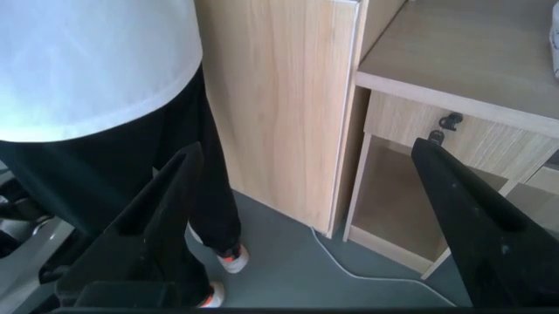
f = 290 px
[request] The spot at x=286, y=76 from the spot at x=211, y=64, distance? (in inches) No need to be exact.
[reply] 7
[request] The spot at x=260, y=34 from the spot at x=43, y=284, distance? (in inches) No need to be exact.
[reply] 35
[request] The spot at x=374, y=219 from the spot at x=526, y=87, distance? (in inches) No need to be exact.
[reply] 22
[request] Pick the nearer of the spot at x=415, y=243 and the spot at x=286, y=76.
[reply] spot at x=286, y=76
